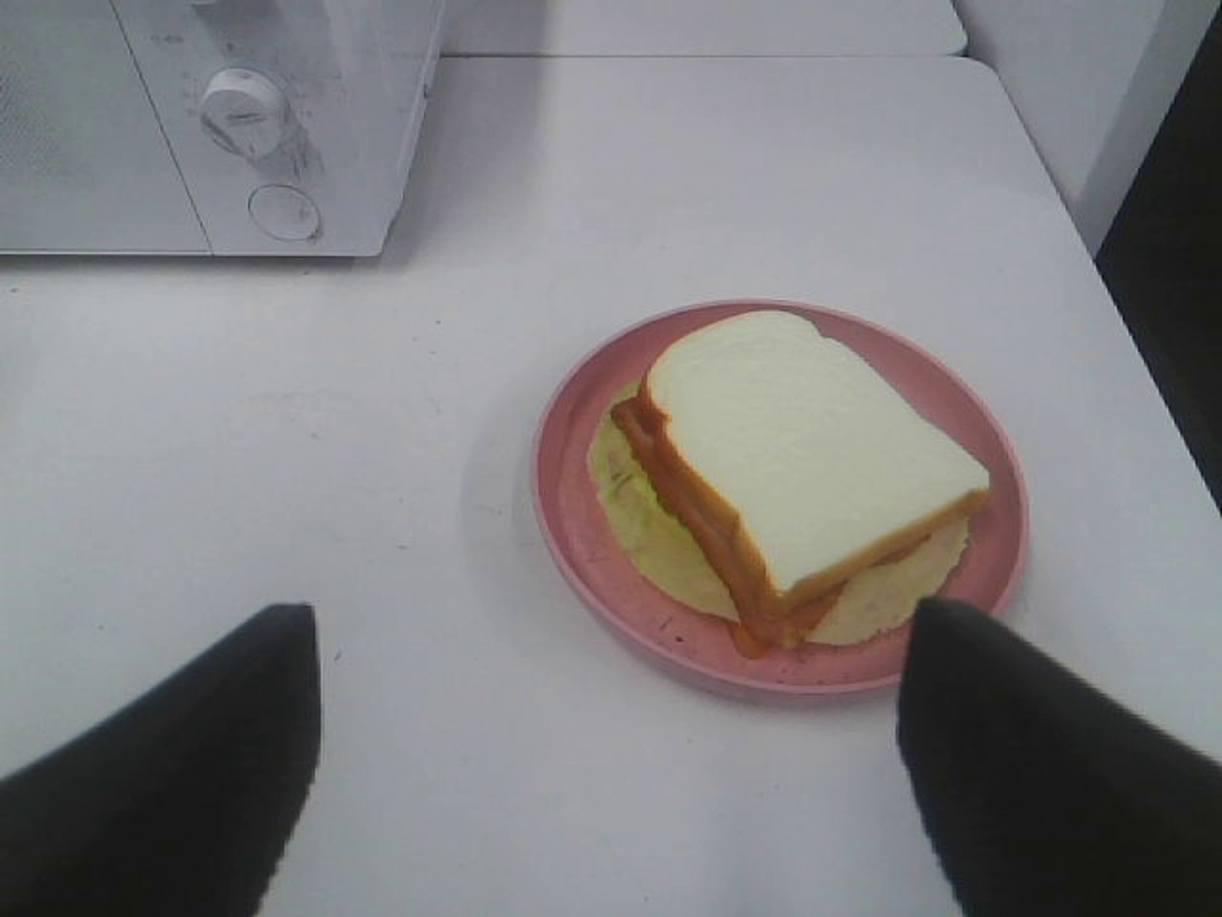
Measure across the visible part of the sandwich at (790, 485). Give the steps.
True size ≈ 14.5 cm
Opposite edges: (660, 355), (907, 602)
Apparent size = √((907 - 660)² + (602 - 355)²) = 349 px
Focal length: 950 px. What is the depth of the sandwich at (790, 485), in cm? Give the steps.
Distance from the camera = focal length × true size / apparent size = 950 × 14.5 / 349 = 39.5 cm
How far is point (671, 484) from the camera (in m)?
0.394
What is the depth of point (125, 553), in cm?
41.9
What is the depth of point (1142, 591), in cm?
40.5
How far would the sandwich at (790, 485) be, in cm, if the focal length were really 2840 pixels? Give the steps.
Distance from the camera = focal length × true size / apparent size = 2840 × 14.5 / 349 = 118.0 cm
